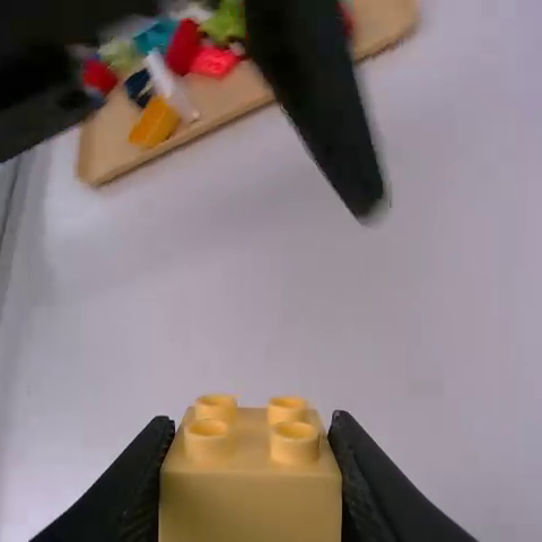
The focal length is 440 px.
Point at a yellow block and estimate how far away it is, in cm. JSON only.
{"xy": [243, 479], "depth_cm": 7.6}
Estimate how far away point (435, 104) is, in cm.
34.6
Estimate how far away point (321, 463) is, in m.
0.08
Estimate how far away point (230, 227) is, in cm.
37.1
